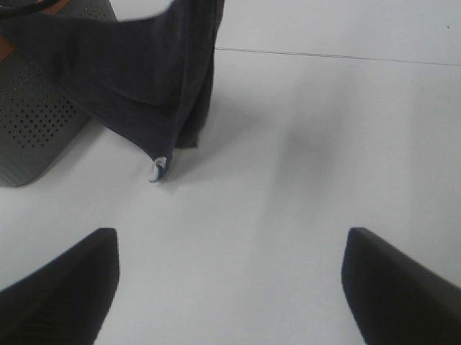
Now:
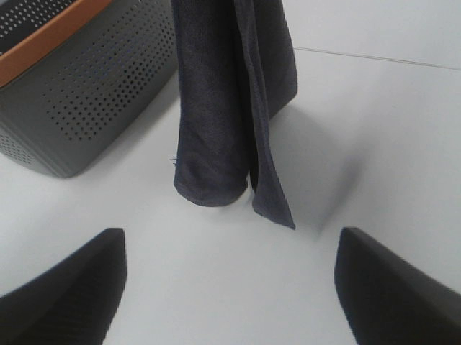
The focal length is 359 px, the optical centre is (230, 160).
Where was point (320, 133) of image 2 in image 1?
[260, 125]
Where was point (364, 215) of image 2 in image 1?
[301, 190]
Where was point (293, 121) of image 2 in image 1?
[236, 116]
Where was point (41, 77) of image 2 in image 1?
out of view
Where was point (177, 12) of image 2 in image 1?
moved
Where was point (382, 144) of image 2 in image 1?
[312, 130]
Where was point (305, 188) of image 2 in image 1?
[251, 173]
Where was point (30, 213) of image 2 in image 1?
out of view
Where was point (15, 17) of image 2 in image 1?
out of view
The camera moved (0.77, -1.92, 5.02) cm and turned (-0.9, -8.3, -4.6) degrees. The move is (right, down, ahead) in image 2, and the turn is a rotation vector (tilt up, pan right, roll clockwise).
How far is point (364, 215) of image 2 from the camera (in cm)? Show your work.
Same point in image 1: (301, 190)
Lens distortion: small
Without the rotation = (301, 190) rotated by (0.9, 8.3, 4.6) degrees = (354, 193)
Parallax in y = 193 - 215 = -22 px
Pixels from centre = 193 - 160 = 33 px
Depth = (focal length * move down - pixels from centre * move ahead) / parallax = (359 * (-1.92) - 33 * 5.02) / (-22) = (-689.28 - 165.66) / (-22) = -854.94 / (-22) = 38.9 cm
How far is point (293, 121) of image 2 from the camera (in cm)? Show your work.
Same point in image 1: (236, 116)
Lens distortion: small
Without the rotation = (236, 116) rotated by (0.9, 8.3, 4.6) degrees = (292, 112)
Parallax in y = 112 - 121 = -9 px, too small to triangulate
Depth ≈ 51.0 cm
